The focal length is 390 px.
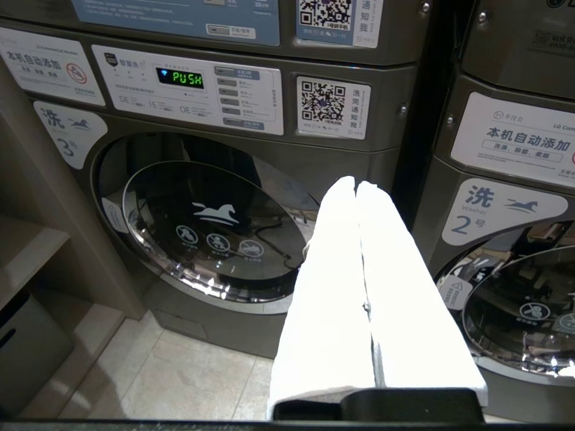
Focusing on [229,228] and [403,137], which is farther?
[229,228]

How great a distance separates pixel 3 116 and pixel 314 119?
0.59 meters

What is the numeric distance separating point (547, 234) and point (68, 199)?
37.75 inches

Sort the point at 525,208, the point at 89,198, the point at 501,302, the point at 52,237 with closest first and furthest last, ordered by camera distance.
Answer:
the point at 525,208, the point at 501,302, the point at 89,198, the point at 52,237

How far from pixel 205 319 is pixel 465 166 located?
2.848 ft

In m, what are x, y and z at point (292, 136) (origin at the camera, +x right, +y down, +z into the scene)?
(0.008, -0.118, 0.592)

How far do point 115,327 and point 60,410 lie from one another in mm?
267

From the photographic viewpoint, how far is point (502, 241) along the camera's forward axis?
0.61m

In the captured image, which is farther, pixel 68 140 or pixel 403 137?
pixel 68 140

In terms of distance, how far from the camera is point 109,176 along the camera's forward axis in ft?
2.64

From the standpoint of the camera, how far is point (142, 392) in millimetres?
1209

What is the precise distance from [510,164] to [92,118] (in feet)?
2.14

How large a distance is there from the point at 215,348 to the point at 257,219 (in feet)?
2.21

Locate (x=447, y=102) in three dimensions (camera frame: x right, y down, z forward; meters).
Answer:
(0.214, -0.151, 0.513)

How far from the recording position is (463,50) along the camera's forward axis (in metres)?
0.46

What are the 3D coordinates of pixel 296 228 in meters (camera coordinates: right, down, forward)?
(0.019, 0.026, 0.764)

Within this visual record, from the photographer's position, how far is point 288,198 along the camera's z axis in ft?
2.31

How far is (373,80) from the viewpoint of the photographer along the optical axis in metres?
0.50

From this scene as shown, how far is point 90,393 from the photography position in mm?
1222

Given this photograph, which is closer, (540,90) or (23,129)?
(540,90)

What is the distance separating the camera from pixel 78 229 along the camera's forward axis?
1004mm

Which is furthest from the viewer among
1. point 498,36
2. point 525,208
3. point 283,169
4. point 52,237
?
point 52,237

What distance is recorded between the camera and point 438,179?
584 mm
